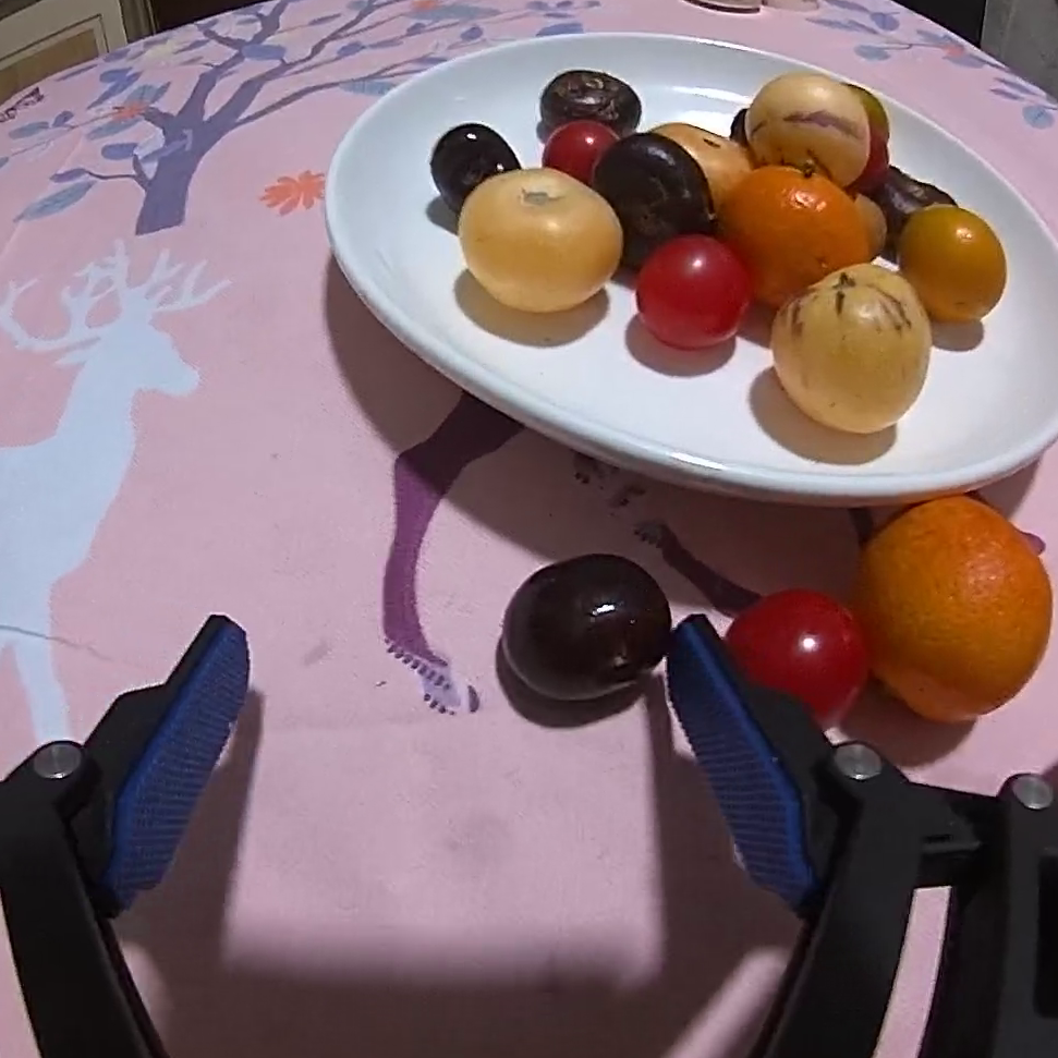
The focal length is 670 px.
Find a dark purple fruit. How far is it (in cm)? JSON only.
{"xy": [587, 624], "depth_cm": 11.5}
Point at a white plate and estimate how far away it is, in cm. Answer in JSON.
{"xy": [696, 418], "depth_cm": 15.7}
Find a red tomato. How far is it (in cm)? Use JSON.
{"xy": [691, 290], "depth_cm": 15.4}
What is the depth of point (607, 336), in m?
0.178
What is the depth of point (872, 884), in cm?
4.9
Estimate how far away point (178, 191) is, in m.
0.268
